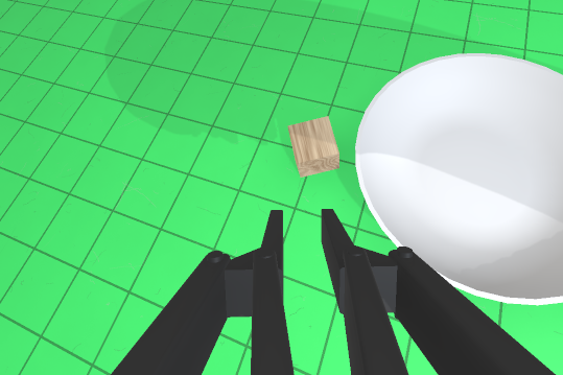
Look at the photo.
Move the end effector until it points at the block — how far in each direction, sideways and vertical? Roughly is fine. Write numbers in words.
Right: one centimetre and up: two centimetres
Does the bowl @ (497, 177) sit on the left-hand side of the gripper in this picture? Reply YES or NO.
NO
The bowl: still ahead of the fingertips after they advance 4 centimetres in the direction they face? Reply YES or NO.
YES
Before grasping pixel (63, 219), does the gripper need to go left? Reply YES or NO.
YES
